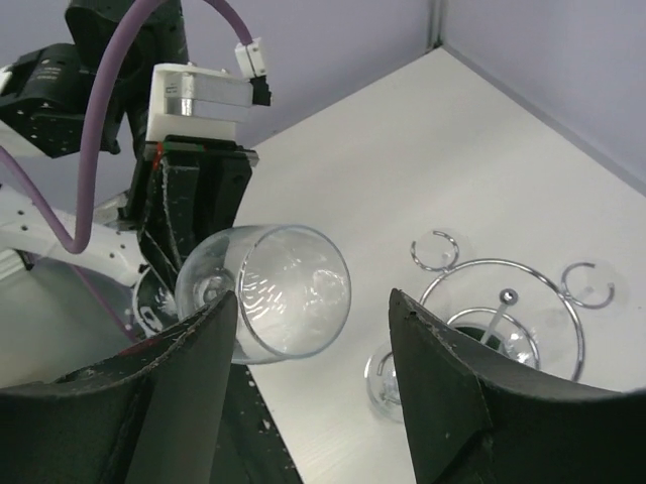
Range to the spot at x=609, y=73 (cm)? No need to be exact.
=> 64 cm.
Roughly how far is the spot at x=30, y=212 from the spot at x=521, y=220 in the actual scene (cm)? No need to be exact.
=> 72 cm.
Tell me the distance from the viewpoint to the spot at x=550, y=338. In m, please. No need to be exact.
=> 0.57 m.
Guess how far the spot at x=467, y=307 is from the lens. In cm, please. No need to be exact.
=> 61 cm.
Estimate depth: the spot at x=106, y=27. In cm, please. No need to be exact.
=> 25 cm.
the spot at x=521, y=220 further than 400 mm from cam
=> Yes.
